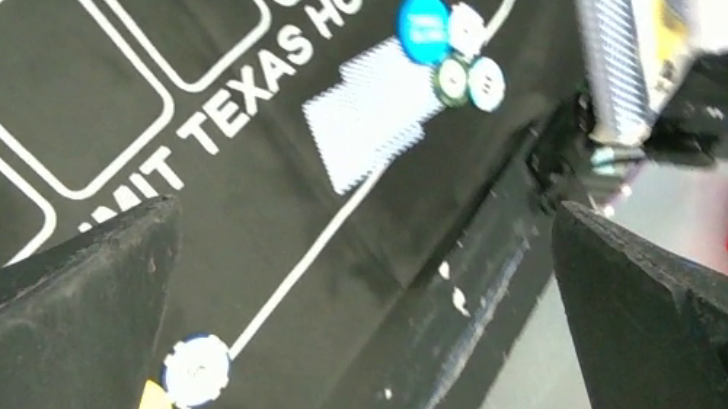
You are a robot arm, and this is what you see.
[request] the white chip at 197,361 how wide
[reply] 4 centimeters.
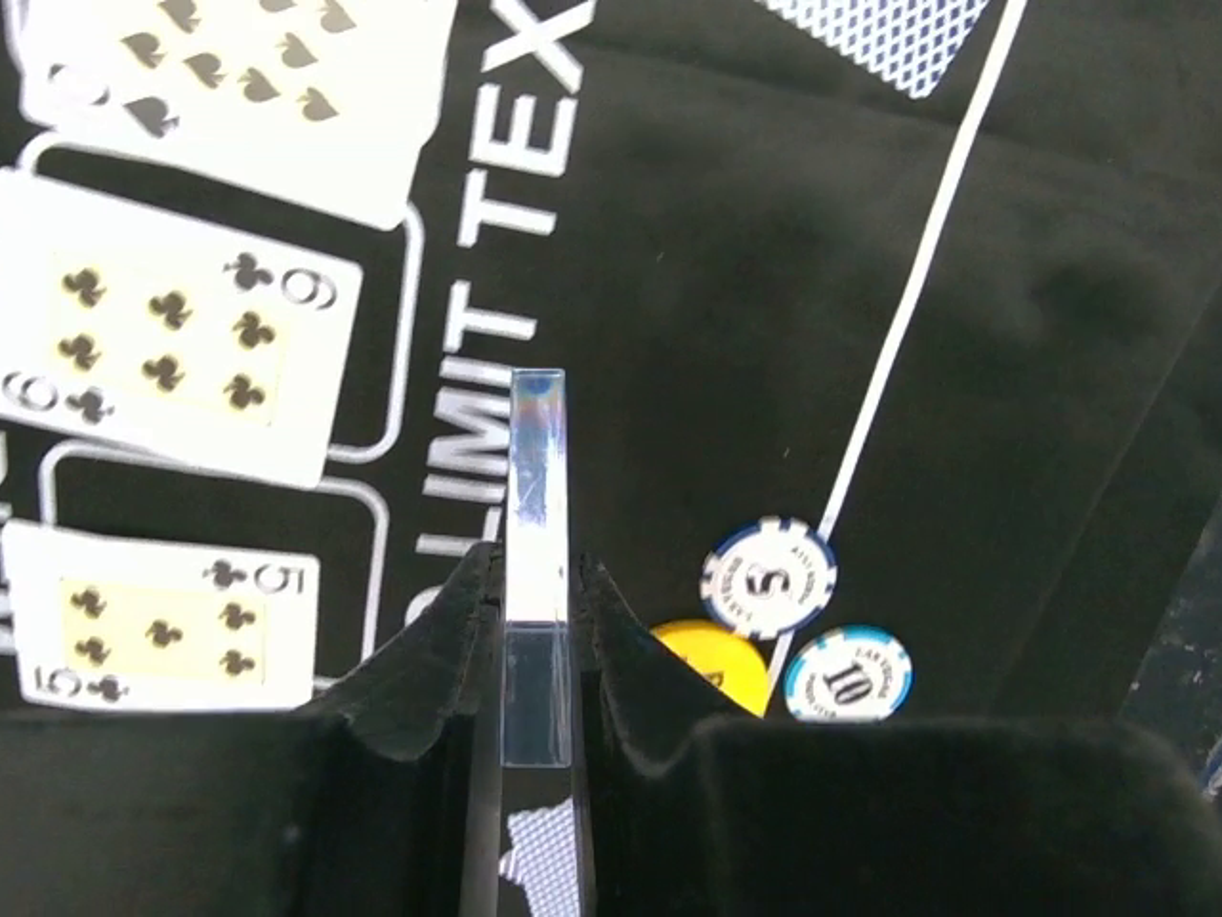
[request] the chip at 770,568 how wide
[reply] 4 centimeters.
